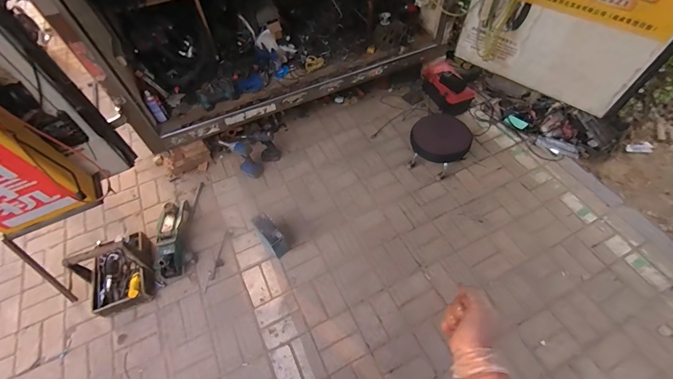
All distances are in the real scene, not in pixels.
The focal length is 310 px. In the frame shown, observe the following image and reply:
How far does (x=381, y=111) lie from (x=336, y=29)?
58.9 centimetres

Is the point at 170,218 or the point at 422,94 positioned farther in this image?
the point at 422,94

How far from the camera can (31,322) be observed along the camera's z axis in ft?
4.620

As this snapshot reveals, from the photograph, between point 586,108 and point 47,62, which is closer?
point 47,62

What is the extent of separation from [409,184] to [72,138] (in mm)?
1543

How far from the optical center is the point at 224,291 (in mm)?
1461

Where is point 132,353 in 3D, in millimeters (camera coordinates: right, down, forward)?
(-860, 690, 1316)

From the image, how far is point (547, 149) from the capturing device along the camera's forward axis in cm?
182.8

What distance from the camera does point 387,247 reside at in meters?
1.542

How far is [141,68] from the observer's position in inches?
63.88

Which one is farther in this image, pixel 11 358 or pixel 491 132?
pixel 491 132

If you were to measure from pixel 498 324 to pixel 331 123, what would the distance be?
1440mm

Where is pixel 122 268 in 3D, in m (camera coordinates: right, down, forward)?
(-0.994, 0.367, 1.448)

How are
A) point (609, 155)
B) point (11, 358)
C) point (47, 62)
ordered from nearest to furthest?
point (47, 62) → point (11, 358) → point (609, 155)

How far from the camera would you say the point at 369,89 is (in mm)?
2173

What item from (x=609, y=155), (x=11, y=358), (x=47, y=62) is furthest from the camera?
(x=609, y=155)

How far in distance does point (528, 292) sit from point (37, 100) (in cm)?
210.8

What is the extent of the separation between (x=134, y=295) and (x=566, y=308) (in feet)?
6.095

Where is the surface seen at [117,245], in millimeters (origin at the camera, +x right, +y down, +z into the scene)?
(-913, 232, 1297)

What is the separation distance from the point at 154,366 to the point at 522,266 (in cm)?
168.1

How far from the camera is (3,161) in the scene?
1037 millimetres

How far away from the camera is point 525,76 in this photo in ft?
5.475

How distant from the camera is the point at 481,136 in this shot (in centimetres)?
191.8
